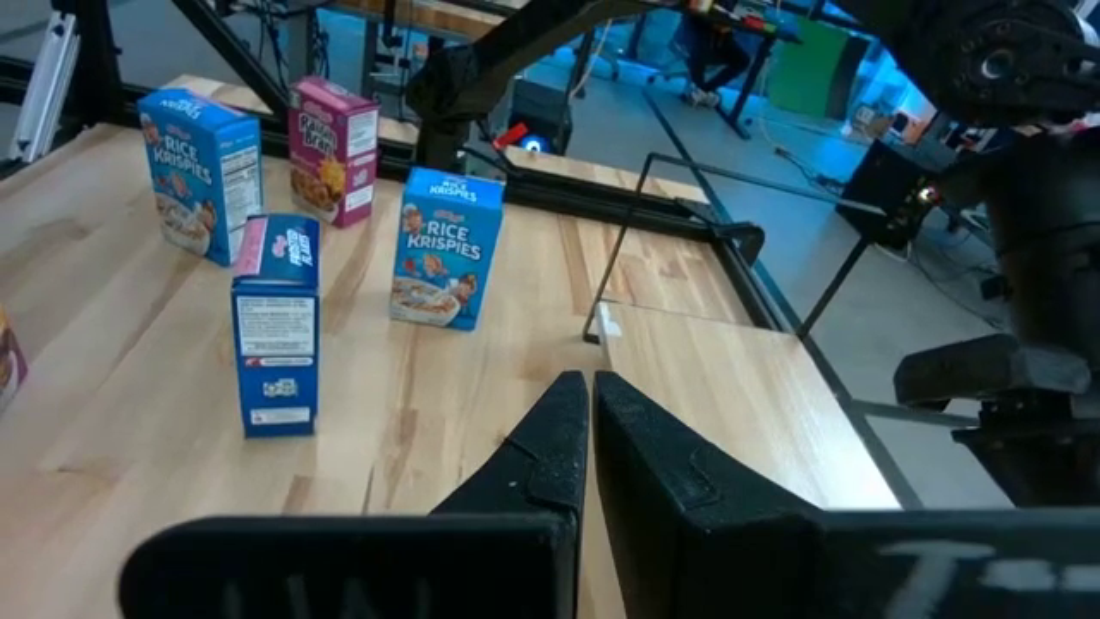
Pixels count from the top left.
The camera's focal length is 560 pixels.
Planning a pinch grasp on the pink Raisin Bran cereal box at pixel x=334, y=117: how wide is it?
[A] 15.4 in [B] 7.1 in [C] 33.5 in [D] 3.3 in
D
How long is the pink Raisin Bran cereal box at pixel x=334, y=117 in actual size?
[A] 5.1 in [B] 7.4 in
A
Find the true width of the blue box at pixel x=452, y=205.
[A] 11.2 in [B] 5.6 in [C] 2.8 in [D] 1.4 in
C
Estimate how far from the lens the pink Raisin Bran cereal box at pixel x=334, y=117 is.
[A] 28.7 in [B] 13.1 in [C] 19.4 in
C
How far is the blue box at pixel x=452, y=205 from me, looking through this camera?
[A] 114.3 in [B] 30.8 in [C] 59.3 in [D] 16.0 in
D
